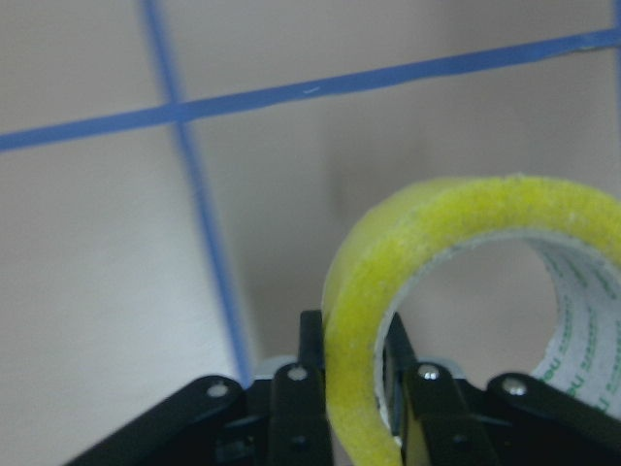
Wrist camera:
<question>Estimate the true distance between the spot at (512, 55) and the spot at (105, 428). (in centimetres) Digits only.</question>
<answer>32.8</answer>
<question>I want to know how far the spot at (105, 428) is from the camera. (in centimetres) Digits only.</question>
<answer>28.8</answer>
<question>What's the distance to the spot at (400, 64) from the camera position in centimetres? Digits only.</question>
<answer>24.3</answer>
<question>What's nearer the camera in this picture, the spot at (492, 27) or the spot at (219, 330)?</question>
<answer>spot at (492, 27)</answer>
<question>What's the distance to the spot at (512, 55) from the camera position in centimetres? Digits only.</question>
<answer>24.0</answer>
